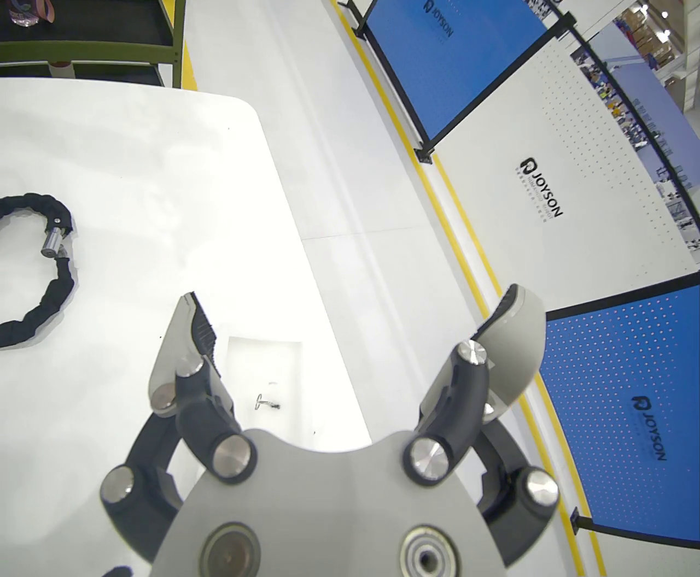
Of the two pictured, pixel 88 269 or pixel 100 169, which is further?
pixel 100 169

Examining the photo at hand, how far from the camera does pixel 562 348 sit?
1.636 m

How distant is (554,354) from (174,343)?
2.253 metres

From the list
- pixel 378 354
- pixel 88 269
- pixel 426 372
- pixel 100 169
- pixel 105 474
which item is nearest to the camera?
pixel 105 474

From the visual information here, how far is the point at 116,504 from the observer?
0.060 meters

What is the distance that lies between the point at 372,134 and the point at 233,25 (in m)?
1.138

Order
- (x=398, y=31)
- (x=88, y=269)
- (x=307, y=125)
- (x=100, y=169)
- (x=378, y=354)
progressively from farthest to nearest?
1. (x=398, y=31)
2. (x=307, y=125)
3. (x=378, y=354)
4. (x=100, y=169)
5. (x=88, y=269)

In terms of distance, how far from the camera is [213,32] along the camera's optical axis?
1481 millimetres

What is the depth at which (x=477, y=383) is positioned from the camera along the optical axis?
76mm

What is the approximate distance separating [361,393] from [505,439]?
118.7 cm

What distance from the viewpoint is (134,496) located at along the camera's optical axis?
2.44 inches

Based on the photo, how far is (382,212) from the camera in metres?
1.652

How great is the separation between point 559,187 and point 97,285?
7.014 ft

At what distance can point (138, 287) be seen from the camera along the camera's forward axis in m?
0.403

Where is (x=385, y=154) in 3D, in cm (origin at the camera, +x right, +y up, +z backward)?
(34.1, 91.4, -188.9)

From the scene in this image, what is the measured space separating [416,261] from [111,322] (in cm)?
154.0

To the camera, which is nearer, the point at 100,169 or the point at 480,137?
the point at 100,169

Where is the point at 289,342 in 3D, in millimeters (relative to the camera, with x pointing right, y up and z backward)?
(-93, -116, -483)

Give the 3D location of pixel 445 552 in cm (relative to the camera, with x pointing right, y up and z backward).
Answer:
(2.1, -5.3, -4.6)

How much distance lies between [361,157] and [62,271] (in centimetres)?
169.4

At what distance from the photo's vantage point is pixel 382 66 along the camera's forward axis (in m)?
2.252

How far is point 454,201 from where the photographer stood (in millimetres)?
2050

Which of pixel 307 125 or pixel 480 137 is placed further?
pixel 480 137
